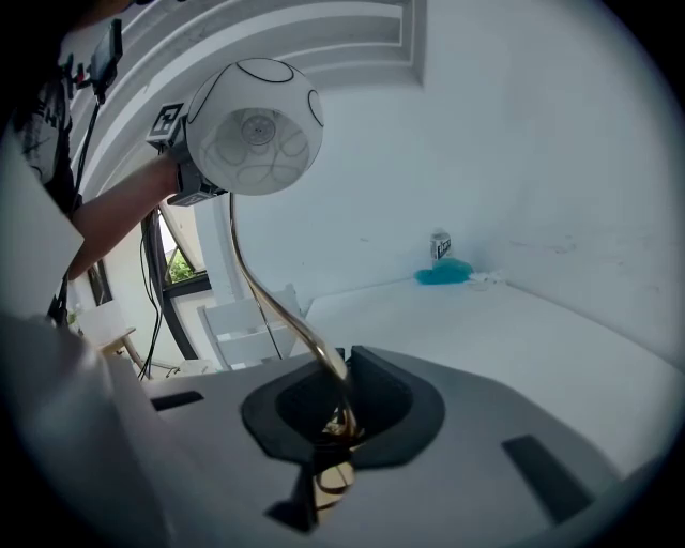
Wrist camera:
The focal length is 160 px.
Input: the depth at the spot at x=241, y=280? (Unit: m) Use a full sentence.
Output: From the lens, the spot at x=241, y=280 is about 0.61m away.
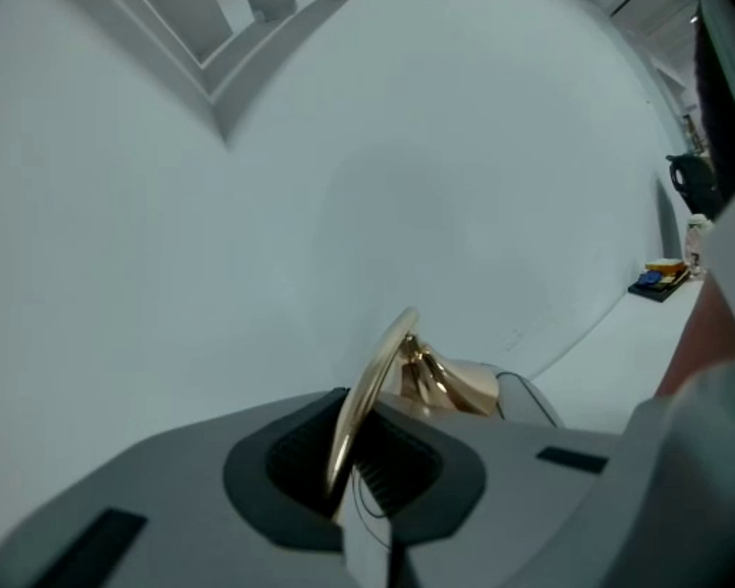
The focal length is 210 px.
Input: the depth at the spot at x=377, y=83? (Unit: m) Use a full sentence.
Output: From the lens, the spot at x=377, y=83 is about 0.37m away.
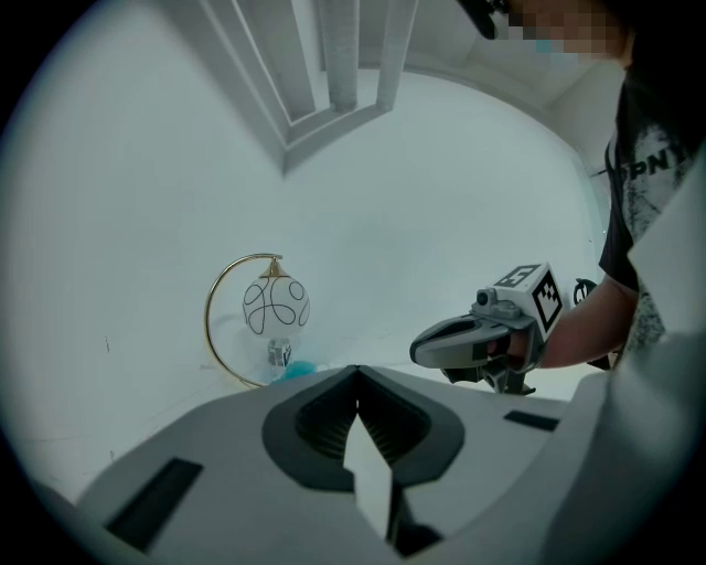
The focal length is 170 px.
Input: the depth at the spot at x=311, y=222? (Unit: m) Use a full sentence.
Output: From the lens, the spot at x=311, y=222 is about 0.64m away.
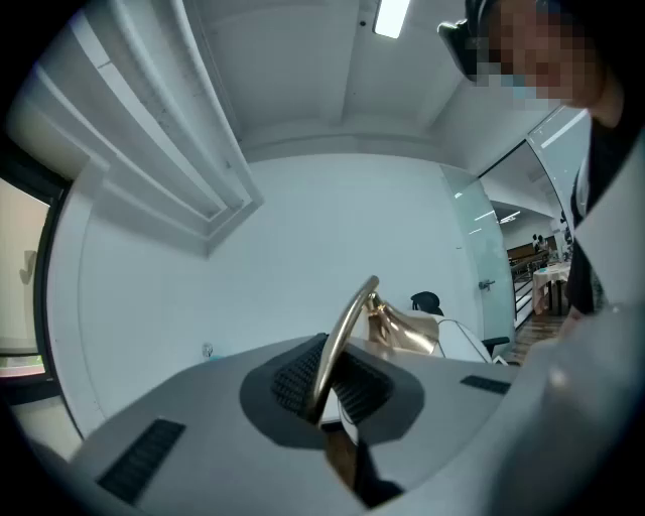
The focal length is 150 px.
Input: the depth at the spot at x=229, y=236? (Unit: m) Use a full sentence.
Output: From the lens, the spot at x=229, y=236 is about 1.15m away.
